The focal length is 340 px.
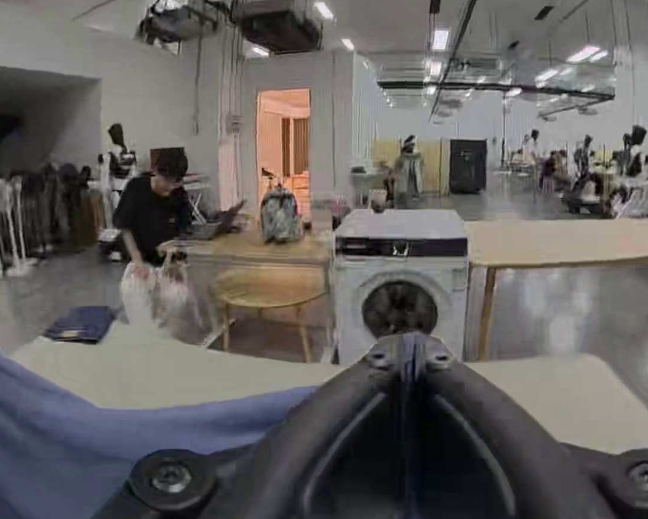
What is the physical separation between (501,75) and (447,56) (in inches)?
53.27

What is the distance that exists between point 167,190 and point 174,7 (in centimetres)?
475.5

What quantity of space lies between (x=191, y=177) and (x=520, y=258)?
583.9 centimetres

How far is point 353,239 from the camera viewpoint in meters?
1.453

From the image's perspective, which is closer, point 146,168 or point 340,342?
point 340,342

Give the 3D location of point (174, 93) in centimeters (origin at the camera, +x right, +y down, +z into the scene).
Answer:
(-299.7, -290.7, 557.6)

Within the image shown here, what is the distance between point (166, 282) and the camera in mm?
1866

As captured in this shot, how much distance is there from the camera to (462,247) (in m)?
1.347

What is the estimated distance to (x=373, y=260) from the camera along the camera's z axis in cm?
144.8

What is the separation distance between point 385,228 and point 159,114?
5568 mm

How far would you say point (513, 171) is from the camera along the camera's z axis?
6.313 m

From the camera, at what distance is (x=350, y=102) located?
593.0 centimetres

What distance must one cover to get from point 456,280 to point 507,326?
117.6cm

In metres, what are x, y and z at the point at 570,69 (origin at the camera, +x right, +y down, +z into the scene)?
(5.498, -4.199, 5.341)

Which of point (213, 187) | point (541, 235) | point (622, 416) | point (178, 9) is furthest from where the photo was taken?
point (213, 187)

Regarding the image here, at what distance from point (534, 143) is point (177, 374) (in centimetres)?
756.0

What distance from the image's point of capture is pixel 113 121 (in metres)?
4.454

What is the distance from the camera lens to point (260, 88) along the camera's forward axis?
624.4 centimetres

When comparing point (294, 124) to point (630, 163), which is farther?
point (294, 124)

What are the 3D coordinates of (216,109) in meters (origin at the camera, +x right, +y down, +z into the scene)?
(-2.140, -2.670, 5.805)

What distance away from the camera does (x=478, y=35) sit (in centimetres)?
592.8

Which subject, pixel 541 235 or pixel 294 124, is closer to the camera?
pixel 541 235

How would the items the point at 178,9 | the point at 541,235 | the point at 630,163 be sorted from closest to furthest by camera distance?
1. the point at 541,235
2. the point at 630,163
3. the point at 178,9
